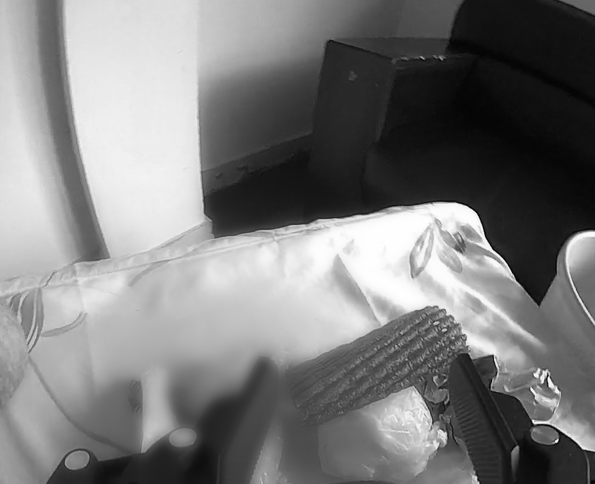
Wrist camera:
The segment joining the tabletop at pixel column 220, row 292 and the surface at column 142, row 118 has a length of 0.575 meters.
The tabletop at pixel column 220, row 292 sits 0.280 meters from the camera.
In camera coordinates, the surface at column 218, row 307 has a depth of 0.272 meters.
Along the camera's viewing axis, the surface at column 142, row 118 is 0.703 meters out.
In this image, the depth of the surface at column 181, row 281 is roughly 0.281 meters.
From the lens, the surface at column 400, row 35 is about 1.416 meters away.
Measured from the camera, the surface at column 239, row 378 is 0.187 meters away.
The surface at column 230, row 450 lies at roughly 0.073 meters from the camera.
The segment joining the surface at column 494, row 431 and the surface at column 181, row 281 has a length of 0.251 meters.
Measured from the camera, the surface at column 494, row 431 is 0.068 meters away.
